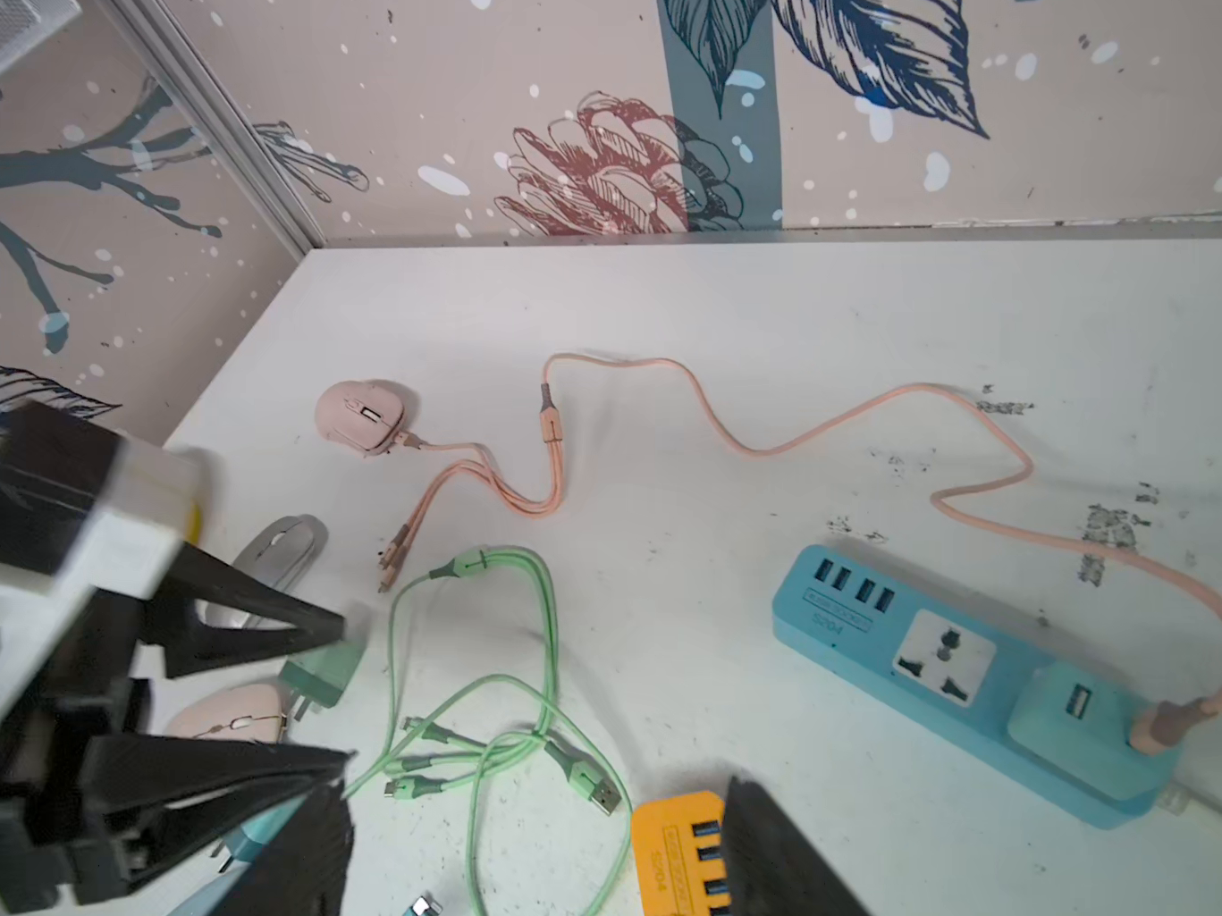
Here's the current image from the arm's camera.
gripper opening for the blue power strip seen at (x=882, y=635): 5.5 centimeters
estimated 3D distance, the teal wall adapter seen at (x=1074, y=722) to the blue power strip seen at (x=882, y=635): 8.4 centimeters
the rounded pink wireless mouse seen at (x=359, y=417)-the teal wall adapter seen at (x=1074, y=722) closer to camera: The teal wall adapter
